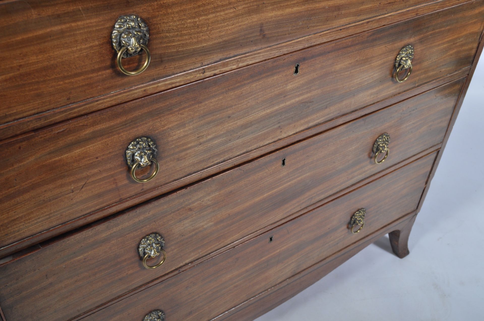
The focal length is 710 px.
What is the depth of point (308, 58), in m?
1.044
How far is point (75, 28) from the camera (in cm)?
81.8
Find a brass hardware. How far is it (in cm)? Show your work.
Pixel: (130, 40)
Endpoints: (128, 14), (133, 74)
Apparent size = √((133 − 128)² + (74 − 14)²) = 60 px
True size ≈ 7.2 cm
Depth = focal length × true size ÷ apparent size = 710 × 7.2 ÷ 60 = 85.2 cm
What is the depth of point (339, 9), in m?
1.027
